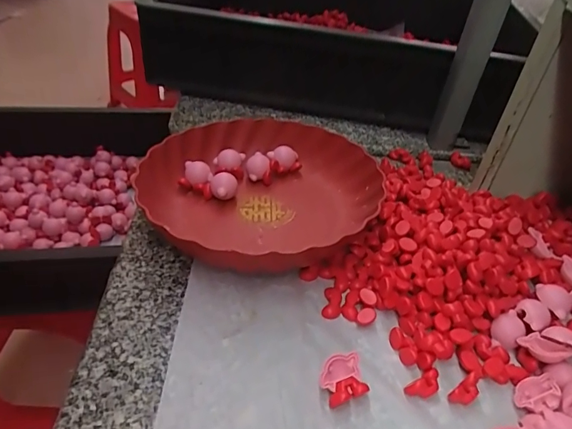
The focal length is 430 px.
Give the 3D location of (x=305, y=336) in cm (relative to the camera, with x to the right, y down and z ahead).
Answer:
(1.6, 10.1, 35.7)

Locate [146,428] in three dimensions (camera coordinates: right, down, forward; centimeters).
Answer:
(-9.5, 14.5, 29.4)

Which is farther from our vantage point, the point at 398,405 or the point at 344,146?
the point at 344,146

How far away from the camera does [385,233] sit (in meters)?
0.424

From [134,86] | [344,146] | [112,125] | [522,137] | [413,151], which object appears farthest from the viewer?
[134,86]

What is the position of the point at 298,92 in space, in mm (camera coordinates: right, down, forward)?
(17, -173, 614)

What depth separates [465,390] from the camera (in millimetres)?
328

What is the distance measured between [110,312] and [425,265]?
27.5 centimetres

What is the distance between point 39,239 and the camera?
70.3cm

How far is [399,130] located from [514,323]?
1.137ft

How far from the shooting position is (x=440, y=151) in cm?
60.3

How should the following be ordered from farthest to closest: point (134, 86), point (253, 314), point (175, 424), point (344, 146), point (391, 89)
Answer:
point (134, 86) > point (391, 89) > point (344, 146) > point (253, 314) > point (175, 424)

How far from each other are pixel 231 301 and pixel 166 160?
0.181 meters

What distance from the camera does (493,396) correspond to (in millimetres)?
338

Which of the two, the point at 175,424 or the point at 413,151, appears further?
the point at 413,151

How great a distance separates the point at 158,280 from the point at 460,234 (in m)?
0.286

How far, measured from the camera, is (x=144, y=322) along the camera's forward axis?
0.356 metres

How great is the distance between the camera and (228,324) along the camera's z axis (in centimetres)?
36.0

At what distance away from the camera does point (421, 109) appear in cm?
72.3

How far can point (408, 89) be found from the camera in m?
0.681

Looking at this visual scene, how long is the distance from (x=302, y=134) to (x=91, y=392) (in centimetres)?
35.2

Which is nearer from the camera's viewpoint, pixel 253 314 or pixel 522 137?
pixel 253 314

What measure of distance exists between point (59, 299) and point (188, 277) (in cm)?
30.1
